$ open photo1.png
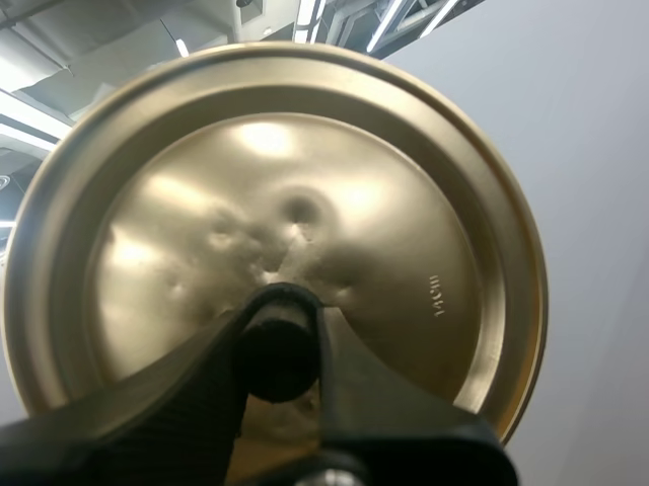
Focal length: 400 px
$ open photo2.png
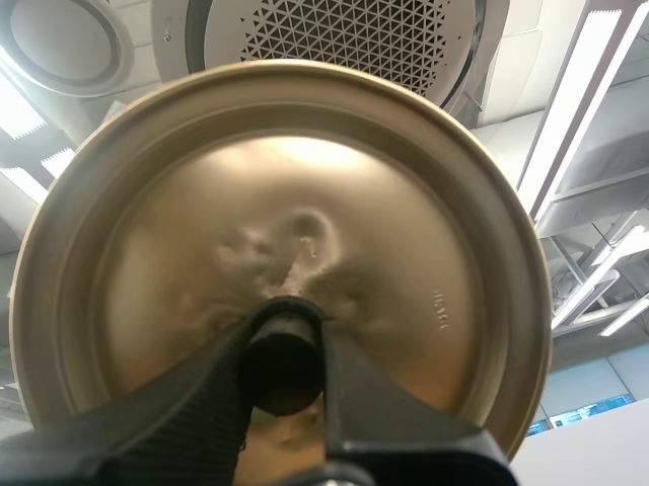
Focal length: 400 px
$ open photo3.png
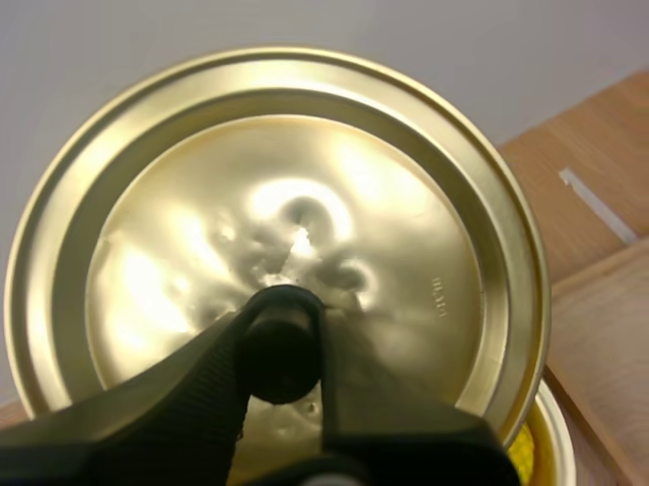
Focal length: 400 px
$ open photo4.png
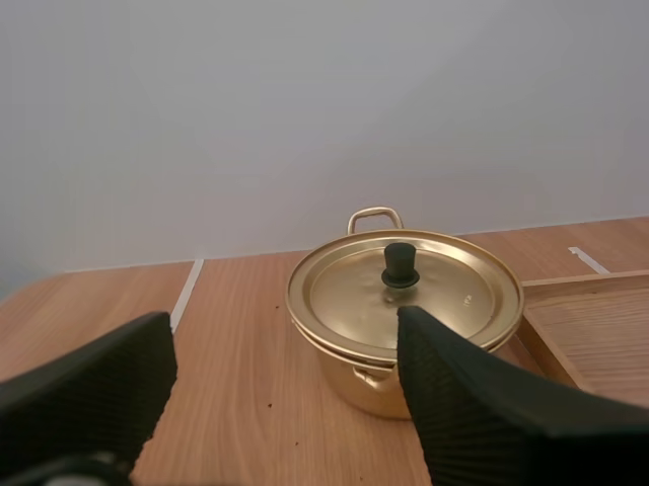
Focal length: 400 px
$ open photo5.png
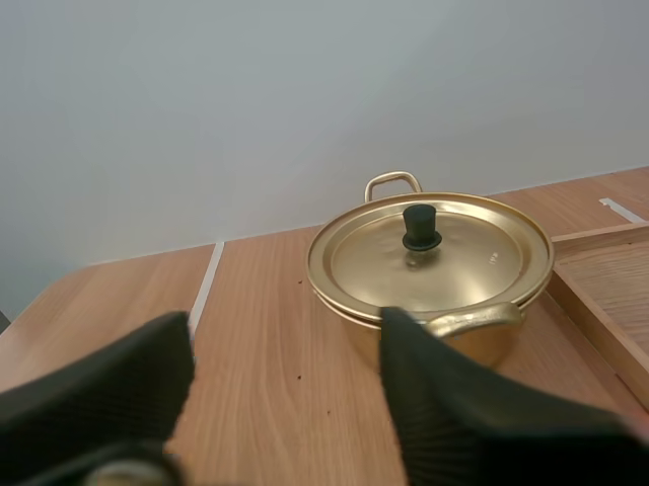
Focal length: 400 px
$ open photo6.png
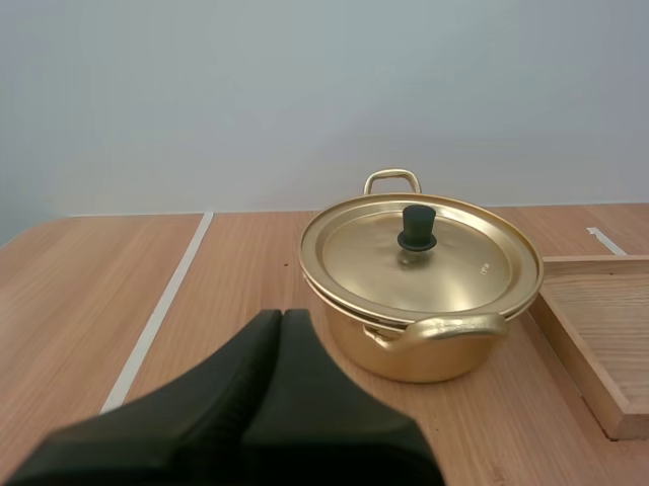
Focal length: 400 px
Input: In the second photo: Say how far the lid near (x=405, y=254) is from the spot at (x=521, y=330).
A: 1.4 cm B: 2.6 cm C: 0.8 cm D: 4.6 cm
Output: D
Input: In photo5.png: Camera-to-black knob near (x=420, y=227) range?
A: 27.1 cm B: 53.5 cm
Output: A
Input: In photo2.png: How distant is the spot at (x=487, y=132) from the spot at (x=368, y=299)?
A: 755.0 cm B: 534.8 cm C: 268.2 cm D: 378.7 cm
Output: C
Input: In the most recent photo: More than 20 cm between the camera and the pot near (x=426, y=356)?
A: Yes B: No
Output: A
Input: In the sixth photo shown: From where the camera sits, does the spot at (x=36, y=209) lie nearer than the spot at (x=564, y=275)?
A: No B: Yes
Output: A
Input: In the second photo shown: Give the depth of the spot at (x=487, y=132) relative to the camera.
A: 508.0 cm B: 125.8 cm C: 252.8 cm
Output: C
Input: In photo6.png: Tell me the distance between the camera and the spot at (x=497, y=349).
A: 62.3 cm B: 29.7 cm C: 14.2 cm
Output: B
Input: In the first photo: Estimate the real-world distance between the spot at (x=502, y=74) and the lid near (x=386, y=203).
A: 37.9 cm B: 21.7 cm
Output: A
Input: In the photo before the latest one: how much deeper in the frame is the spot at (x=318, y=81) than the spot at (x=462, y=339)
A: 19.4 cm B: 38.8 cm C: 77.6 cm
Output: A
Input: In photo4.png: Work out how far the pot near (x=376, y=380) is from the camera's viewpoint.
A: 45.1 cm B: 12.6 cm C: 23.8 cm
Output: C
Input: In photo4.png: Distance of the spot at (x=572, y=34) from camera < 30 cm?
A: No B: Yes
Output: A
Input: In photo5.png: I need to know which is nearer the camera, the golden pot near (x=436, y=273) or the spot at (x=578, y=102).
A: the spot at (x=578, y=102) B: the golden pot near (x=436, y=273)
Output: B
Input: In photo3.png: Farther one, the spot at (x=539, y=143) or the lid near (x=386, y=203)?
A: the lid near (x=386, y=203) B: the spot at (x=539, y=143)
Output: B
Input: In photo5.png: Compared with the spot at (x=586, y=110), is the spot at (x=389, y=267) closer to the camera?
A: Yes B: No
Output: A
